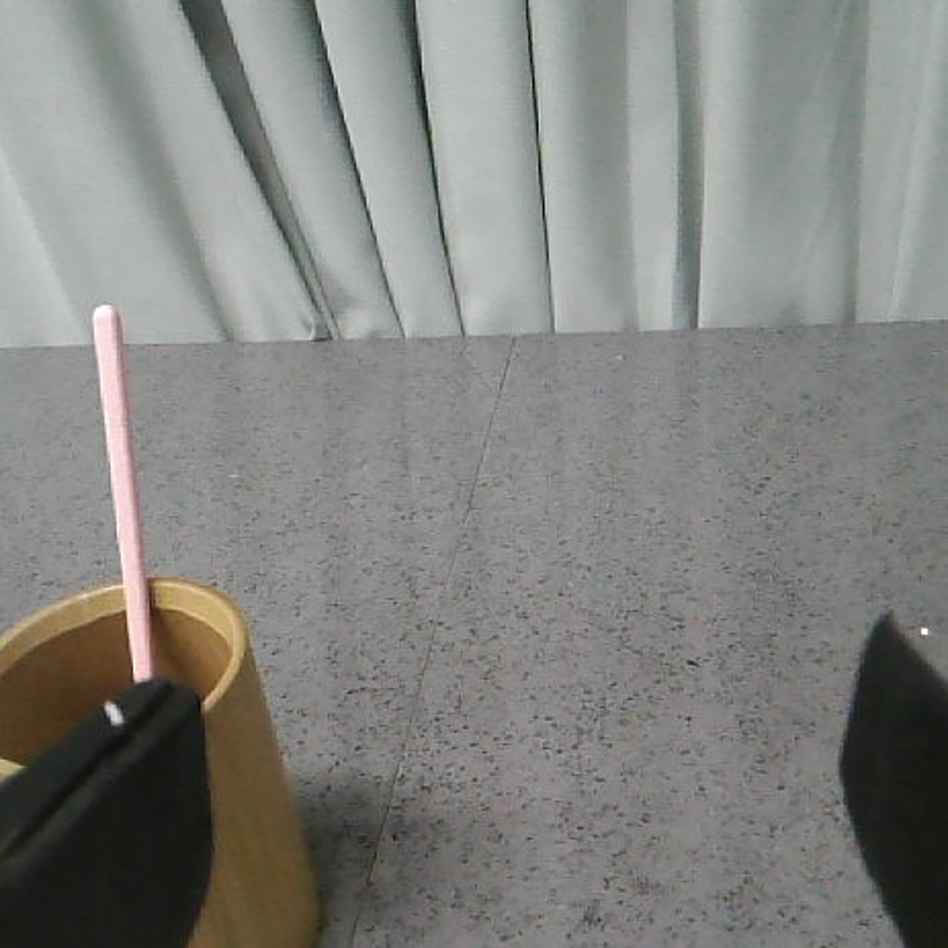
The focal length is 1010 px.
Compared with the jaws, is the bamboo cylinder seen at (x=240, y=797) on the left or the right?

left

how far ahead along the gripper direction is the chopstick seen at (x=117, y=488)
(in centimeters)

19.6 centimeters

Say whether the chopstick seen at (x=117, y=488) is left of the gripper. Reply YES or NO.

YES

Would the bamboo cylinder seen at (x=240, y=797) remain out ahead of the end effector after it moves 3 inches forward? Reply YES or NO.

YES

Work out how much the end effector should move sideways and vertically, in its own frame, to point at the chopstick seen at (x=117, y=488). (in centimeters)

left 12.4 centimeters; down 4.6 centimeters

